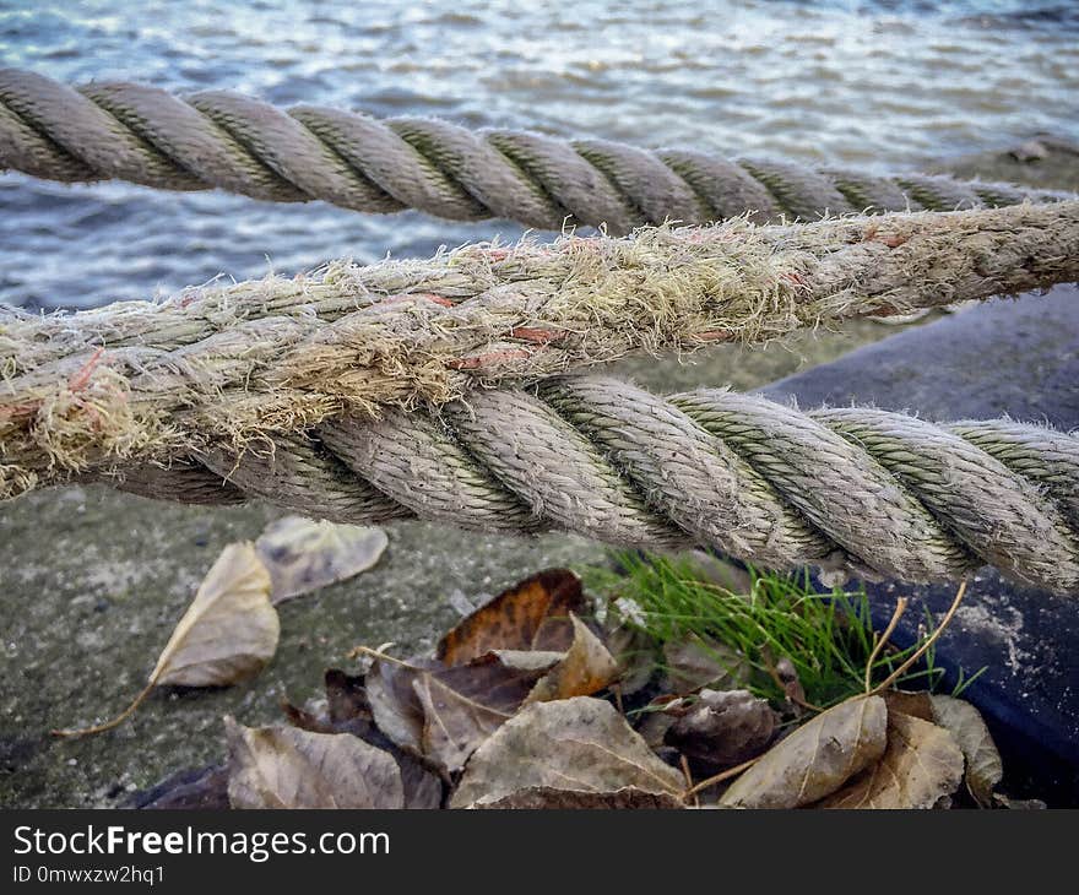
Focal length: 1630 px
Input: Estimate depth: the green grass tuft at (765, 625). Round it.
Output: The green grass tuft at (765, 625) appears at a camera distance of 63 centimeters.
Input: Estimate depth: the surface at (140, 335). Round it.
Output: The surface at (140, 335) appears at a camera distance of 46 centimeters.
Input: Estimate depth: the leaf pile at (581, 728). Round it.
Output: The leaf pile at (581, 728) appears at a camera distance of 53 centimeters.
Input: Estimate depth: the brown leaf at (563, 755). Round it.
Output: The brown leaf at (563, 755) appears at a camera distance of 53 centimeters.
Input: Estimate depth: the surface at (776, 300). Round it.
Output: The surface at (776, 300) appears at a camera distance of 50 centimeters.
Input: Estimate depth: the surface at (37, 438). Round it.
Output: The surface at (37, 438) appears at a camera distance of 43 centimeters.
